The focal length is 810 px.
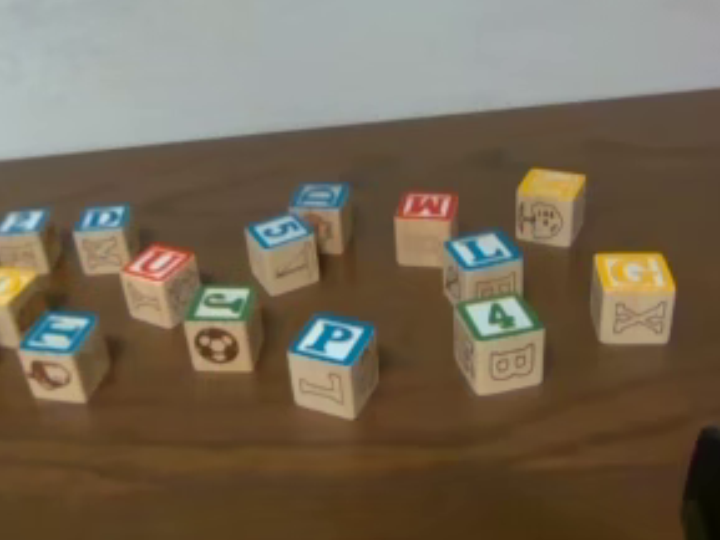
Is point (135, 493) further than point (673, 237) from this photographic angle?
No

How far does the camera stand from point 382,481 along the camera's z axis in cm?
32.6

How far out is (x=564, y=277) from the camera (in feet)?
1.426

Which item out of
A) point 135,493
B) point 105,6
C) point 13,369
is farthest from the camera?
point 105,6

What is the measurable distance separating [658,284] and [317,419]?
16.1cm

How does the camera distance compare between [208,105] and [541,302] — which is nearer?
[541,302]

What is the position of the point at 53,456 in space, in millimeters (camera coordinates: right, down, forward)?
(-135, 82, 345)

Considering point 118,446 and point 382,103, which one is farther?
point 382,103

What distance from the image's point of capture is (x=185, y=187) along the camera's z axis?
0.553 m

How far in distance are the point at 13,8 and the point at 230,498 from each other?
1.375 ft

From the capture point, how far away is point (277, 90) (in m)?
0.604

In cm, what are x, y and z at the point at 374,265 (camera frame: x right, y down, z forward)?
(0.7, -0.3, 45.8)

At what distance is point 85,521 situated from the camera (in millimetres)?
316

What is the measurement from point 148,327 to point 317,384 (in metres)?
0.117

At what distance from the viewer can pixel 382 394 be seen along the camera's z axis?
0.369 metres

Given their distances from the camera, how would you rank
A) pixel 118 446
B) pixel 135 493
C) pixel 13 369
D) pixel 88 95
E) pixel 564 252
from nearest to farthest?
1. pixel 135 493
2. pixel 118 446
3. pixel 13 369
4. pixel 564 252
5. pixel 88 95

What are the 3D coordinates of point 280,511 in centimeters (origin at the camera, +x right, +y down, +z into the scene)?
(-3.2, 9.3, 31.6)

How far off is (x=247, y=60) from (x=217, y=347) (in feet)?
0.938

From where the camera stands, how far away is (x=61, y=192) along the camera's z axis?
0.564 metres

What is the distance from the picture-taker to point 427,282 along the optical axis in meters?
0.440

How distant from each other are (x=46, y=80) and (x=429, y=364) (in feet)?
1.274

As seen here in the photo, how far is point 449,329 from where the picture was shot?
404mm

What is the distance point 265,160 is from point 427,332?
23.4cm
